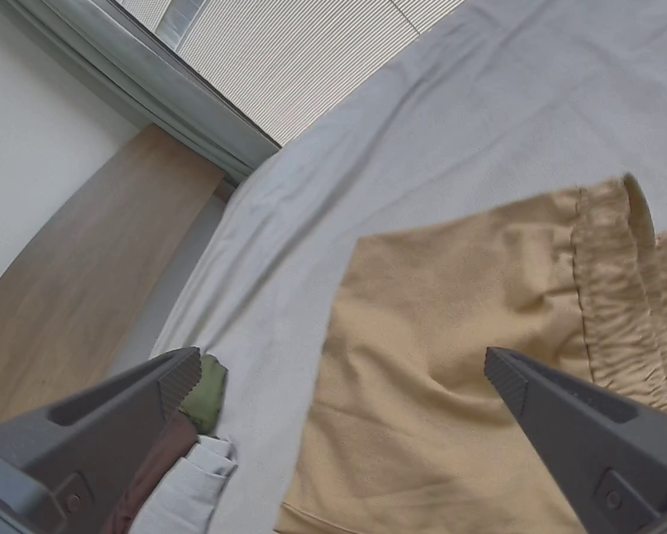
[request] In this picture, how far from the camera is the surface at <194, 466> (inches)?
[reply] about 12.8 inches
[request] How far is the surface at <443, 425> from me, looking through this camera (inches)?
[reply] about 5.6 inches
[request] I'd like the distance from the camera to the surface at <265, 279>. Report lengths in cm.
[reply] about 51.8 centimetres
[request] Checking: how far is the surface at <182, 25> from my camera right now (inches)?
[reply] about 32.5 inches
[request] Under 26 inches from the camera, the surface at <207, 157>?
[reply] no
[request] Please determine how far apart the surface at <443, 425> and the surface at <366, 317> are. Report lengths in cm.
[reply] about 10.3 centimetres
